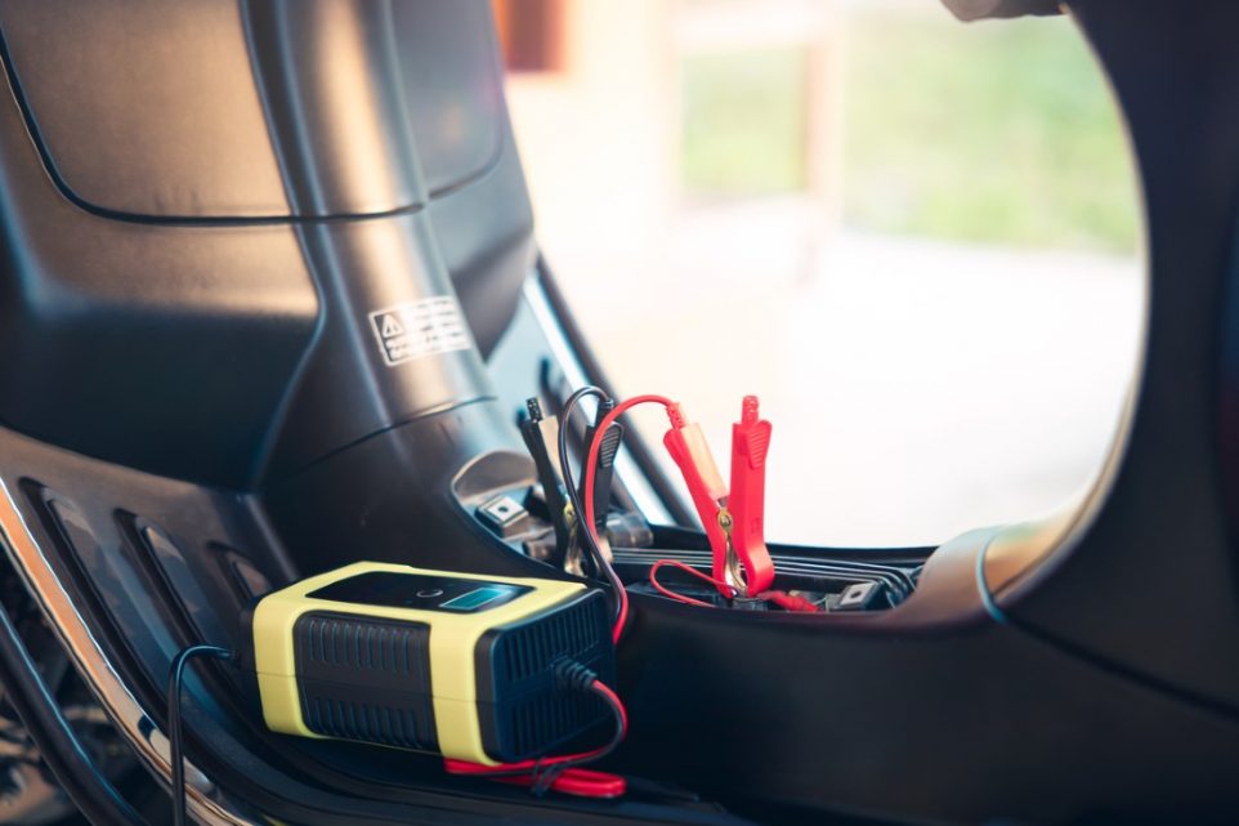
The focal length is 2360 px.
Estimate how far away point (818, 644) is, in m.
0.887
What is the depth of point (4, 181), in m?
0.991
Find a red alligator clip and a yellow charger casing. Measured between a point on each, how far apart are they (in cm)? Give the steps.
Red alligator clip: at (736, 507), depth ≈ 94.1 cm
Yellow charger casing: at (429, 660), depth ≈ 87.8 cm
Gap across the image ≈ 12.9 cm
Depth gap = 94.1 − 87.8 = 6.3 cm
Total distance = √(gap across the image² + depth gap²) = √(12.9² + 6.3²) = 14.4 cm
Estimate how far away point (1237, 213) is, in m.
0.817
